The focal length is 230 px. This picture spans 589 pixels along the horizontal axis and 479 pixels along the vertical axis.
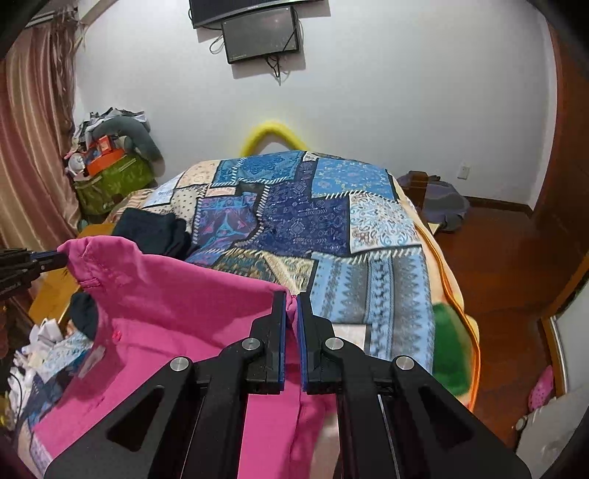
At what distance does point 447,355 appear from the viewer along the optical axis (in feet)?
0.654

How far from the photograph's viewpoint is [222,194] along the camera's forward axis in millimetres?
586

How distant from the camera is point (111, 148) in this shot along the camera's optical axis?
3.590 feet

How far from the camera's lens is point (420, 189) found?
674mm

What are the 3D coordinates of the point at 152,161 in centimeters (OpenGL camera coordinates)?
(-103.1, 63.4, -142.0)

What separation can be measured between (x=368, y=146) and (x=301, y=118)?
1.411 feet

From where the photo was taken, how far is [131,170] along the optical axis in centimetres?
128.9

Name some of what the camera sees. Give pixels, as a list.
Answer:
- wood floor [508,265]

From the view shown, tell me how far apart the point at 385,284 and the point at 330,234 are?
0.156 m

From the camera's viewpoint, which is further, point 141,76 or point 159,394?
point 141,76

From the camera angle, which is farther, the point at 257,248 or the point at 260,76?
the point at 260,76

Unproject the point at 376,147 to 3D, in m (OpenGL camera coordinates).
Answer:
(0.532, 0.584, -1.198)

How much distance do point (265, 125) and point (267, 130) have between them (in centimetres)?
3.3

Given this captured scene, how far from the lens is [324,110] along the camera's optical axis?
110.8 cm

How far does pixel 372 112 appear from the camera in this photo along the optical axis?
3.483 ft

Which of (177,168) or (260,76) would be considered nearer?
(260,76)

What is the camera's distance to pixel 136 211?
0.447m

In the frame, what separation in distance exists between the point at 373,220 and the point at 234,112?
119.6 centimetres
